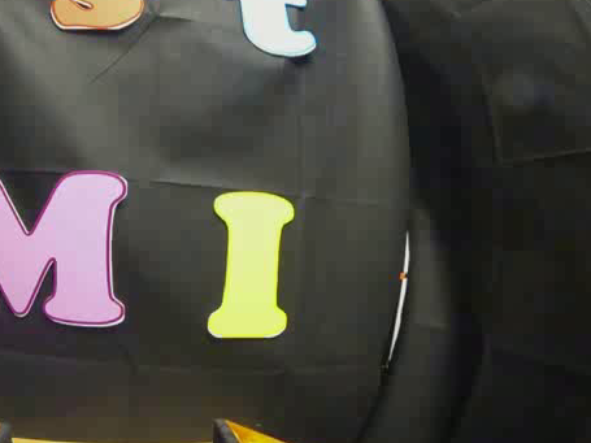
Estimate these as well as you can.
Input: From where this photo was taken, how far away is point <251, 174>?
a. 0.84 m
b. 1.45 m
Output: a.
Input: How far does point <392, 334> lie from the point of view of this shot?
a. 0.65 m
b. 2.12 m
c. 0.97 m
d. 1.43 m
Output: c.
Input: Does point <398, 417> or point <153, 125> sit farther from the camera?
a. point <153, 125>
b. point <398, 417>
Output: b.
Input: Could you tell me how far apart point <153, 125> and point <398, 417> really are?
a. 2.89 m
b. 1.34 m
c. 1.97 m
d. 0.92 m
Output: d.
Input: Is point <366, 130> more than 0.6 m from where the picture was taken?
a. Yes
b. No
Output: a.
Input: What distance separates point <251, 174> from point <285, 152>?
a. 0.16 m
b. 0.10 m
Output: b.
